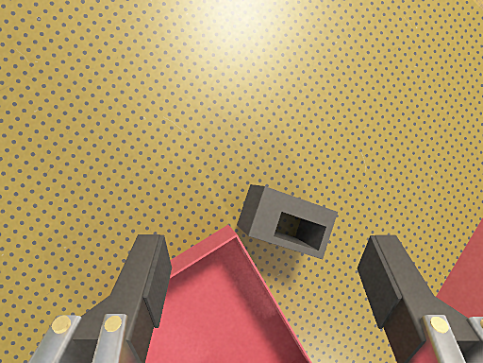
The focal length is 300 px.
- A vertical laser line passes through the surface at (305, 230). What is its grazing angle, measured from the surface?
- 0 degrees
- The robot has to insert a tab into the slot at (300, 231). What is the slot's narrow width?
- 3 cm
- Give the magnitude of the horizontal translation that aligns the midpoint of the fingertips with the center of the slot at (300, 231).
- 10 cm
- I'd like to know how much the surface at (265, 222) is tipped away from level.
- 0 degrees
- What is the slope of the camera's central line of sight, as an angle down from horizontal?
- 79 degrees
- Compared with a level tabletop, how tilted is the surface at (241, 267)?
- 0 degrees
